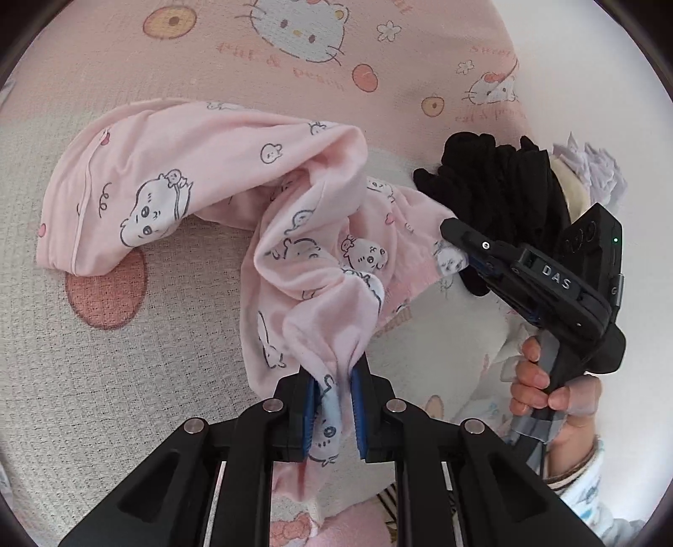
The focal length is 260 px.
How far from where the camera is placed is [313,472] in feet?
0.28

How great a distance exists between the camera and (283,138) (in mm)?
103

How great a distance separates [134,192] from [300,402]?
11.9 cm

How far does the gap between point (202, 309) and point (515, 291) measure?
8.44 inches

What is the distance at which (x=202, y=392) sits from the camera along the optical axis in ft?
0.43

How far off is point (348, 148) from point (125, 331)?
157mm

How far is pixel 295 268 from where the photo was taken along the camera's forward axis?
0.354 feet

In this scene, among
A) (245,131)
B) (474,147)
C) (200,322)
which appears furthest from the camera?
(474,147)

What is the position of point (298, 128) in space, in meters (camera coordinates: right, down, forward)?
(-0.017, -0.071, 0.104)

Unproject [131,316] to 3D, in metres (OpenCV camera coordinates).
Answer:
(-0.119, 0.020, 0.116)

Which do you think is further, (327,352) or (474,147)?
(474,147)

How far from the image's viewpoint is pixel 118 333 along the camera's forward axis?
10.9 cm

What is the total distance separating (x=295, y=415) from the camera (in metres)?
0.07

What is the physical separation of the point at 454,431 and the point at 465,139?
1.169ft

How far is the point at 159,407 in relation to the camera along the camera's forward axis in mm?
112

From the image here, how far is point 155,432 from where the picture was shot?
0.10 m

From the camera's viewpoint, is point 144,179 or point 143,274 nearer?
point 144,179

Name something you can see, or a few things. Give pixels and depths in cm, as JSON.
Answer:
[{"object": "waffle-textured bed cover", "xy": [125, 336], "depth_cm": 11.1}, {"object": "soft pink knit garment", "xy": [202, 181], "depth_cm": 9.6}]
